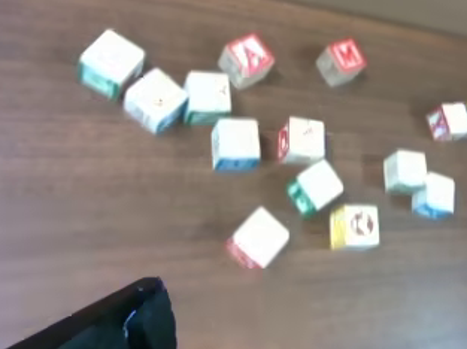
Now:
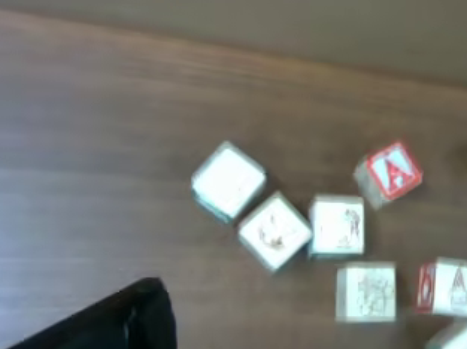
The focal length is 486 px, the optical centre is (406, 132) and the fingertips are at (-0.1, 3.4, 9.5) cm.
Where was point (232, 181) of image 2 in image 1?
[117, 50]
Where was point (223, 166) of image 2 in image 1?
[106, 43]
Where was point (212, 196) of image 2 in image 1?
[99, 65]
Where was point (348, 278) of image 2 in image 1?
[220, 129]
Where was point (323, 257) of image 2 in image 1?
[198, 116]
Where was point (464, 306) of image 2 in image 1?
[313, 148]
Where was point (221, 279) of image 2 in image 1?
[110, 139]
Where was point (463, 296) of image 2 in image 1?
[312, 140]
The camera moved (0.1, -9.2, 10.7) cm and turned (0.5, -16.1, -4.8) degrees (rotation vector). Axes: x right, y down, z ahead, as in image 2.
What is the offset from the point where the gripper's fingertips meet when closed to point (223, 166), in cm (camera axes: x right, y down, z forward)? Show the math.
Match in image 1: (106, 43)
Lens distortion: small
Corrected for the turn = (106, 43) rotated by (-0.5, 16.1, 4.8) degrees = (278, 41)
Parallax in y = 41 - 166 = -125 px
Pixels from centre = 41 - 132 = -91 px
Depth = (focal length × move down - pixels from centre × move ahead) / parallax = (486 × (-9.2) - (-91) × 10.7) / (-125) = (-4471.2 - (-973.7)) / (-125) = -3497.5 / (-125) = 28.0 cm
Right of the camera = (x - centre x) × depth / focal length = (223 - 406) × 28.0 / 486 = -10.5 cm
Down from the camera = (y - centre y) × depth / focal length = (166 - 132) × 28.0 / 486 = 2.0 cm
Offset = (right, down, depth) - fingertips = (-10.5, 2.0, 28.0) - (-0.1, 3.4, 9.5) = (-10.4, -1.4, 18.5) cm
Between the fingers? no
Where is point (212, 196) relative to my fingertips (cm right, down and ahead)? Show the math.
Match in image 1: (99, 65)
Lens distortion: small
Corrected for the turn = (99, 65) rotated by (-0.5, 16.1, 4.8) degrees = (271, 60)
Parallax in y = 60 - 196 = -136 px
Pixels from centre = 60 - 132 = -72 px
Depth = (focal length × move down - pixels from centre × move ahead) / parallax = (486 × (-9.2) - (-72) × 10.7) / (-136) = (-4471.2 - (-770.4)) / (-136) = -3700.8 / (-136) = 27.2 cm
Right of the camera = (x - centre x) × depth / focal length = (212 - 406) × 27.2 / 486 = -10.9 cm
Down from the camera = (y - centre y) × depth / focal length = (196 - 132) × 27.2 / 486 = 3.6 cm
Offset = (right, down, depth) - fingertips = (-10.9, 3.6, 27.2) - (-0.1, 3.4, 9.5) = (-10.8, 0.2, 17.7) cm
Between the fingers? no
